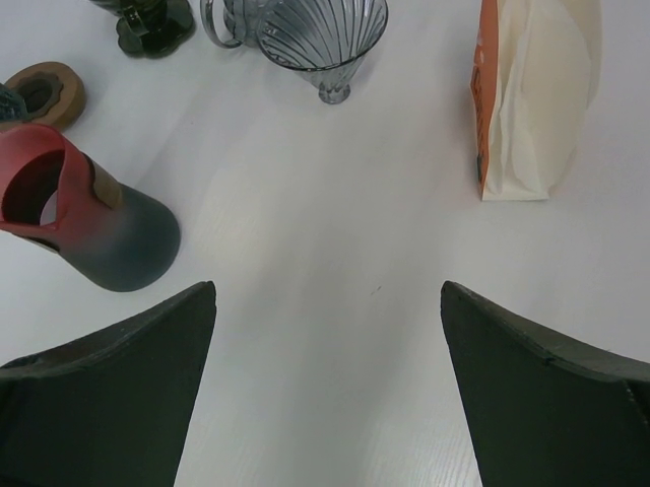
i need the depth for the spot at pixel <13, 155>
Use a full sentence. The distance from the camera to the spot at pixel <13, 155> is 271 millimeters.
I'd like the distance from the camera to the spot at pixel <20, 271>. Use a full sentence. The camera's distance to the spot at pixel <20, 271> comes out to 370 millimeters.
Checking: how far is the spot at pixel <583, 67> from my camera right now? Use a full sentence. From the look of it, the spot at pixel <583, 67> is 250 millimeters from the camera.
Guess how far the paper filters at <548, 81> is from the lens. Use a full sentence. The camera's distance to the paper filters at <548, 81> comes out to 258 millimeters.
